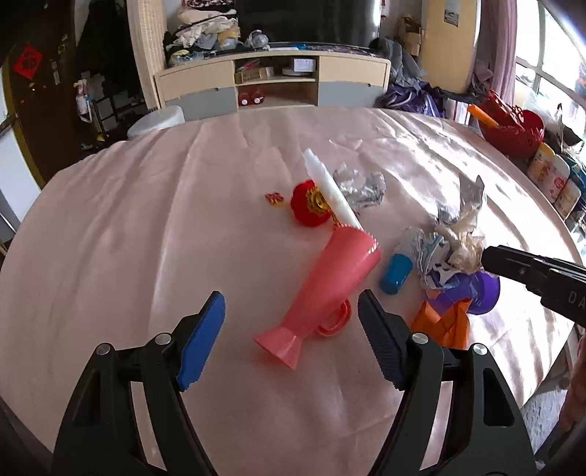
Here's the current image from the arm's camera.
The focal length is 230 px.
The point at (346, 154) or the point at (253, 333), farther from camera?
The point at (346, 154).
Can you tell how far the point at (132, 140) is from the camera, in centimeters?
33.0cm.
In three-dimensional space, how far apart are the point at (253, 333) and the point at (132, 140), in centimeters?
43.3cm.
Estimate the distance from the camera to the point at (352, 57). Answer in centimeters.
102.4cm.
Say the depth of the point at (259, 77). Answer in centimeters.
116.2cm.
